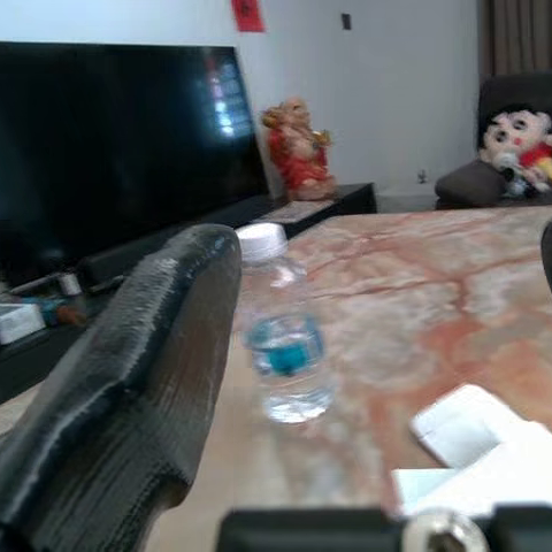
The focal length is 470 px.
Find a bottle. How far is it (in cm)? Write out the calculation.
Position in the image: (283, 339)
Edges: (253, 224), (303, 420)
Span in pixels = √((303 - 253)² + (420 - 224)²) = 202 px
True span ≈ 13.5 cm
Depth = focal length × true span / span in pixels = 470 × 13.5 / 202 = 31.4 cm
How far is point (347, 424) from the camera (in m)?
0.31
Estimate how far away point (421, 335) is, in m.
0.40
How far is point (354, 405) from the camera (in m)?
0.33
